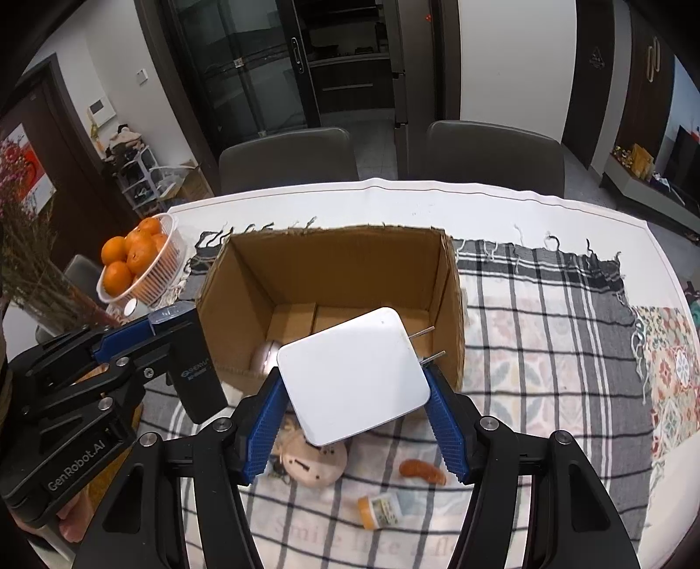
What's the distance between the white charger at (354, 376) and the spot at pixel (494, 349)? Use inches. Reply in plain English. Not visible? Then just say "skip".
About 11.1 inches, straight-line.
